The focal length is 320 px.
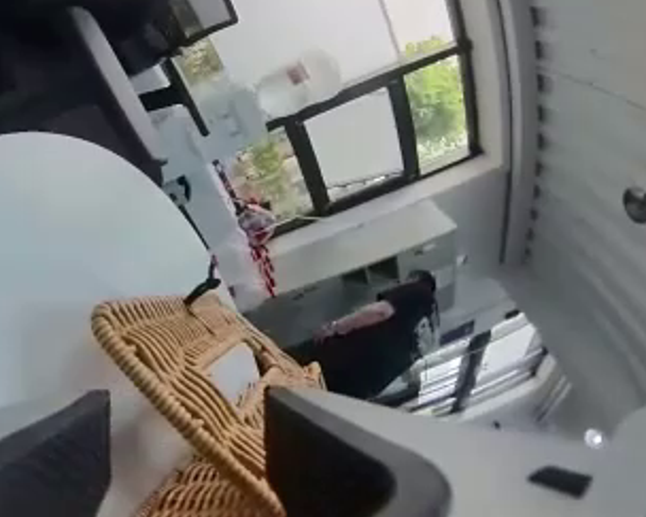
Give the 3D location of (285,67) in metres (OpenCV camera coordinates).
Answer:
(-0.141, -1.053, 1.632)

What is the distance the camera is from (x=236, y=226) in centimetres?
226.2

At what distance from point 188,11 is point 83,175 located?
1.75 m

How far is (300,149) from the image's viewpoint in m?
2.44

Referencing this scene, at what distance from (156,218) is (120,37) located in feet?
2.26

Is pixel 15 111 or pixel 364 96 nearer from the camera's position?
pixel 15 111

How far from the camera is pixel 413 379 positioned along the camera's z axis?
4416 millimetres

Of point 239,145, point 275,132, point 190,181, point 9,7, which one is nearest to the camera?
point 9,7

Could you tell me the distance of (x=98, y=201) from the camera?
187mm

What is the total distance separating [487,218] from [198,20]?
9.343ft

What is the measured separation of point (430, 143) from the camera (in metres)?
2.81

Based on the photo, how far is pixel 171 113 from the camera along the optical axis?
1.66 meters

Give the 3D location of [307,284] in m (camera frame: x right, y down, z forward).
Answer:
(-0.108, 0.180, 2.331)

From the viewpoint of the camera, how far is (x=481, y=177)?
276.4cm

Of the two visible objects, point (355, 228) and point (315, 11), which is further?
point (355, 228)

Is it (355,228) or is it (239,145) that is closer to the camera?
(239,145)

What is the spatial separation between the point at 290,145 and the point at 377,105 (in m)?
0.74

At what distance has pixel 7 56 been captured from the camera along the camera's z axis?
26.0 cm

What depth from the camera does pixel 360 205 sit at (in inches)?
112.04

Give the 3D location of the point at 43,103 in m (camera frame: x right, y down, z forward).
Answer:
(-0.343, -0.207, 0.276)

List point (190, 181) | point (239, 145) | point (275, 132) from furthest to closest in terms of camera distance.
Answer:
point (275, 132) > point (190, 181) > point (239, 145)

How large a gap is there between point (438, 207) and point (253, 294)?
5.584 feet

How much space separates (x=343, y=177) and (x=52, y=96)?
258.7 centimetres
